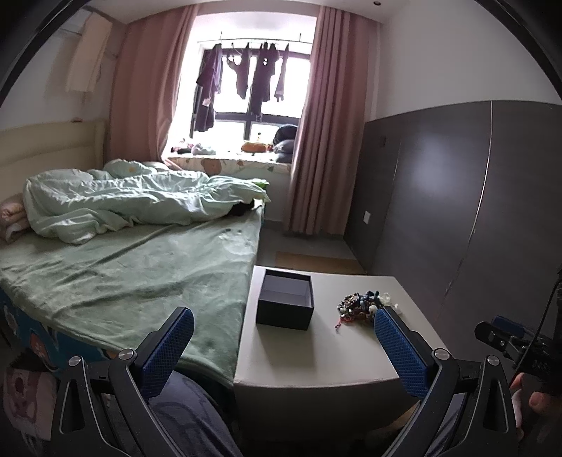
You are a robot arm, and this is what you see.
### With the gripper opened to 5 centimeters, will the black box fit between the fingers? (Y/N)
N

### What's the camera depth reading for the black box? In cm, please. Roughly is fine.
The black box sits about 37 centimeters away.

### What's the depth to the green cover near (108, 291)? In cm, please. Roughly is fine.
Estimated at 37 centimeters.

